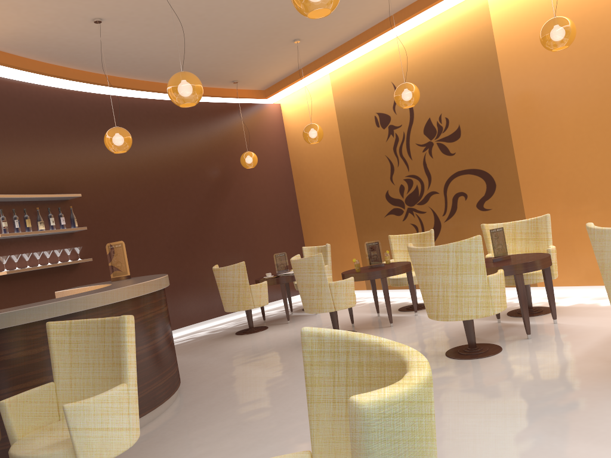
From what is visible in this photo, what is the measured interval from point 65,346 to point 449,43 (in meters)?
6.13

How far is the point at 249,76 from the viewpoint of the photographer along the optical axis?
29.2 ft

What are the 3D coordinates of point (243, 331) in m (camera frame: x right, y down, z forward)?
(-0.88, 1.46, 7.55)

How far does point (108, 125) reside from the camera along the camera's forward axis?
787 cm

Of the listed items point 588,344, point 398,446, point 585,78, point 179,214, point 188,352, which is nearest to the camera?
point 398,446

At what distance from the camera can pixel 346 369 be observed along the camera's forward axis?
1.41 meters

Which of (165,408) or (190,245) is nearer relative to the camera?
(165,408)

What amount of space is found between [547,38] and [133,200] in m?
5.94

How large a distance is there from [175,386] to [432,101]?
5.16 meters

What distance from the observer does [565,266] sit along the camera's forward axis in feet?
20.6

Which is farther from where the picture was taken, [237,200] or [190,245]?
[237,200]

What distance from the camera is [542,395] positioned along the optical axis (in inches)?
132

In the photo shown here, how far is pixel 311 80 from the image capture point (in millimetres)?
9350

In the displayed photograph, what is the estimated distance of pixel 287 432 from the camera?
3.49m

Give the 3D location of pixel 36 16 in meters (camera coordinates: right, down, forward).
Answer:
(-2.84, -2.25, 5.59)

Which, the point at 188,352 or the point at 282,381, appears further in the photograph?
the point at 188,352

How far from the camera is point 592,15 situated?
568cm

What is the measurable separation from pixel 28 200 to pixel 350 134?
4935 millimetres

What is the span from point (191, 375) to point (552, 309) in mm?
3664

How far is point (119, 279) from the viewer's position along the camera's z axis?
5.67 m

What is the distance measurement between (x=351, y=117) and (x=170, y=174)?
3.11 meters

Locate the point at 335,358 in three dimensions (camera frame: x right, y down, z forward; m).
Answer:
(0.08, 0.35, 1.44)

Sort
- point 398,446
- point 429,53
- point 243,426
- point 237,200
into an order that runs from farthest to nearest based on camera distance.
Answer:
point 237,200 → point 429,53 → point 243,426 → point 398,446
